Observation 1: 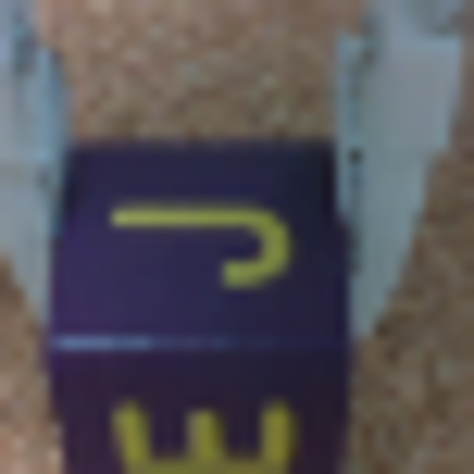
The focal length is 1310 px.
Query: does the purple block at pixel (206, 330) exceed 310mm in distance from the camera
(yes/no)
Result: No.
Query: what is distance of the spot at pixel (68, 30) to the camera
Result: About 280mm.
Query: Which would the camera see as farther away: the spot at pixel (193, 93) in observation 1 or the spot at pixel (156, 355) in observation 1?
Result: The spot at pixel (193, 93) in observation 1.
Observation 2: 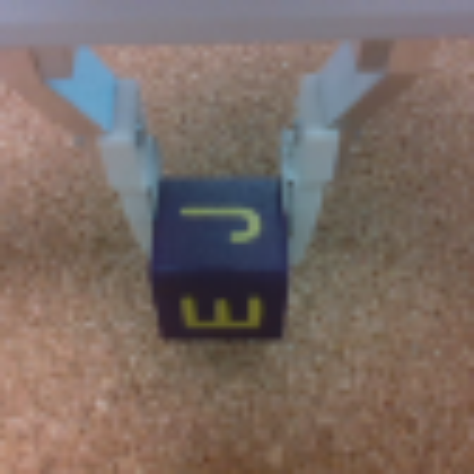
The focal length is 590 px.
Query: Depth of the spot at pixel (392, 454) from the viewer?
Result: About 187mm.
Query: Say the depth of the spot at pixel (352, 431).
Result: About 191mm.
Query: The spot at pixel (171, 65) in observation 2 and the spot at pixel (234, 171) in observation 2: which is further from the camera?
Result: The spot at pixel (171, 65) in observation 2.
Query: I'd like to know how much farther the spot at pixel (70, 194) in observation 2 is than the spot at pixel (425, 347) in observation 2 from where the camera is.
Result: About 47mm.
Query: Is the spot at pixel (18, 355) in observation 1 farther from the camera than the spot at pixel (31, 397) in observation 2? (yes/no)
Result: Yes.
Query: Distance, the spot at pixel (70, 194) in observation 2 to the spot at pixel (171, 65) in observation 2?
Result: About 93mm.
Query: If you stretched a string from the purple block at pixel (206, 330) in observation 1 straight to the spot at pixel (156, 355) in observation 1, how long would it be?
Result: About 7mm.
